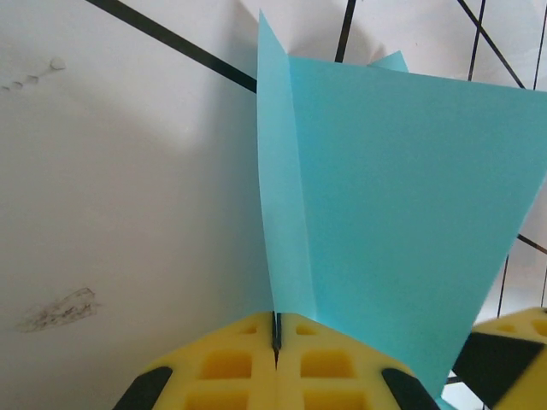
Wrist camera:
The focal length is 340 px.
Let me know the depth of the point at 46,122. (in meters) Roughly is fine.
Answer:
Around 0.07 meters.
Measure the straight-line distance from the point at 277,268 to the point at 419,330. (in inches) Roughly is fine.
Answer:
Around 2 inches.
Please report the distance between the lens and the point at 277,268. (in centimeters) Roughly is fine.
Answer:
Around 11 centimeters.
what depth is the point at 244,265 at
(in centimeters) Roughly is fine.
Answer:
Around 10 centimeters.
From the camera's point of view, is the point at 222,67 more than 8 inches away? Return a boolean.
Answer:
False
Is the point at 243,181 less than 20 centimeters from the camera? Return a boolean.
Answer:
True
